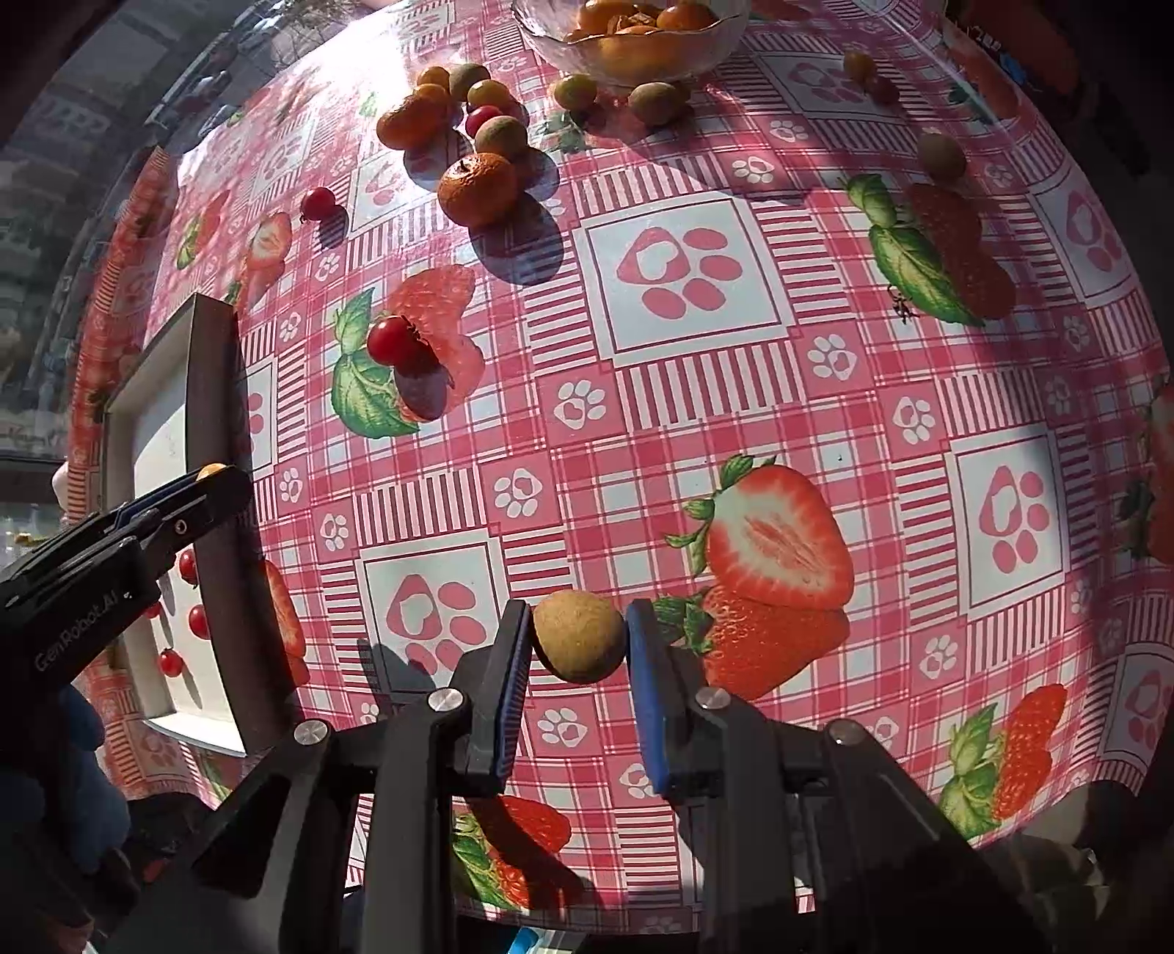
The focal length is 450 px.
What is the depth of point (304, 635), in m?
0.199
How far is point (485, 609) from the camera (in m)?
0.173
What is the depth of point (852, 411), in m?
0.141
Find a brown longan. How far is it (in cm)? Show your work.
Pixel: (578, 635)
Opposite edges: (579, 590), (579, 685)
Apparent size = 685 - 590 = 95 px
Real size: about 2.4 cm
Depth = focal length * real size / apparent size = 450 * 2.4 / 95 = 11.4 cm
